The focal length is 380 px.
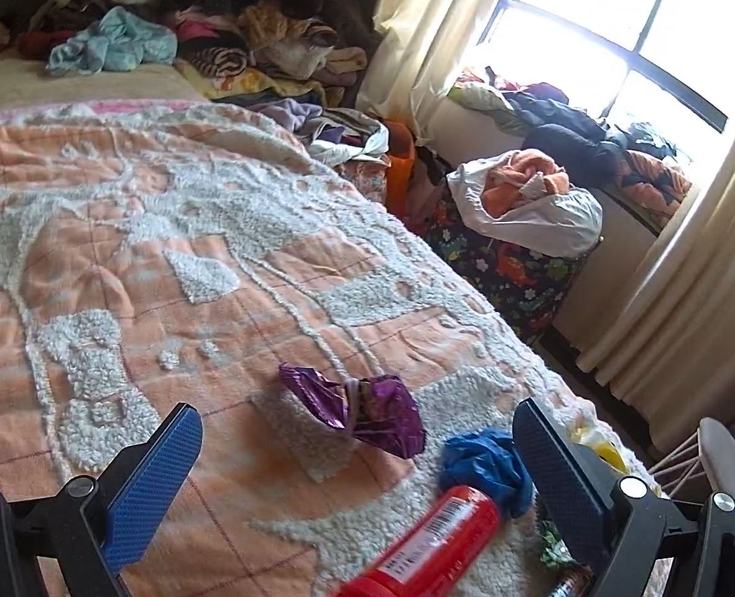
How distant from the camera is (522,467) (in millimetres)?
183

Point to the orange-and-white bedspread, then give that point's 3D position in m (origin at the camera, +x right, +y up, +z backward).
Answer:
(42, 282), at (-0.199, 0.011, -0.172)

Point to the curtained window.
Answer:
(633, 14)

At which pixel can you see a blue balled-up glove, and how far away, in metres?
[484,462], 0.179 metres

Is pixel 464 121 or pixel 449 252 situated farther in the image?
pixel 464 121

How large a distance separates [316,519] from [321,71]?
1.606m

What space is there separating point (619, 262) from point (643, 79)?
4.069 feet

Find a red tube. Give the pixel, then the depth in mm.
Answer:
(415, 568), 118 mm

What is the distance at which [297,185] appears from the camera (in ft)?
1.318

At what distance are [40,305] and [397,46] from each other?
168.3 cm

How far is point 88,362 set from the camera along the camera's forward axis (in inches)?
5.79

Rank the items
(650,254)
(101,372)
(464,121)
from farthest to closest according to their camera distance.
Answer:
1. (464,121)
2. (650,254)
3. (101,372)

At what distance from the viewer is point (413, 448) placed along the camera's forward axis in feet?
0.583

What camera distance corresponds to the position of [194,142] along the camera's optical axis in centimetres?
40.0

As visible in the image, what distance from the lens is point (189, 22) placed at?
38.39 inches

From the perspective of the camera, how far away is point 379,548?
0.468 feet

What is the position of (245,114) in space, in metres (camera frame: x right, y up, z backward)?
(-0.176, 0.272, -0.496)

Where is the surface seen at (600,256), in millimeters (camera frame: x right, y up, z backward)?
(837, 152, -1187)

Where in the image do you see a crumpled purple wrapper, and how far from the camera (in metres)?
(359,406), 0.176 metres

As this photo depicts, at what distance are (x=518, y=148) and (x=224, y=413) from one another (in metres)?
1.496

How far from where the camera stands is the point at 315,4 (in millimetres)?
1129

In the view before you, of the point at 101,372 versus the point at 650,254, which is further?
the point at 650,254
